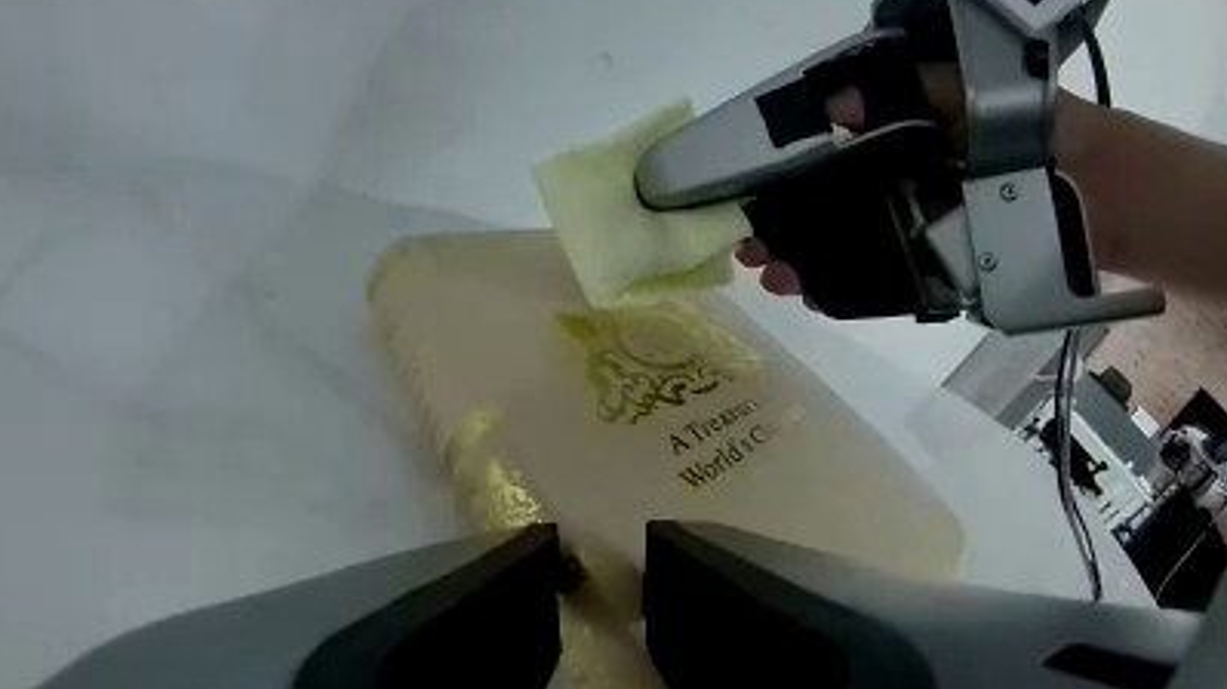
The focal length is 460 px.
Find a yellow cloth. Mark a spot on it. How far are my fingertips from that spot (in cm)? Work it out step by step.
Where the fingertips would meet: at (622, 513), depth ≈ 11.0 cm
Yellow cloth: at (628, 253), depth ≈ 18.0 cm
Ahead = object depth - fingertip depth = 18.0 - 11.0 = 7.0 cm
Right of the fingertips ≈ 0.7 cm
Down from the fingertips ≈ -7.1 cm
Total distance = √(ahead² + right² + down²) = √(7.0² + 0.7² + (-7.1)²) = 10.0 cm
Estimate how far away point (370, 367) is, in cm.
16.9
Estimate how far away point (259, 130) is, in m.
0.21
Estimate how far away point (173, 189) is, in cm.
19.2
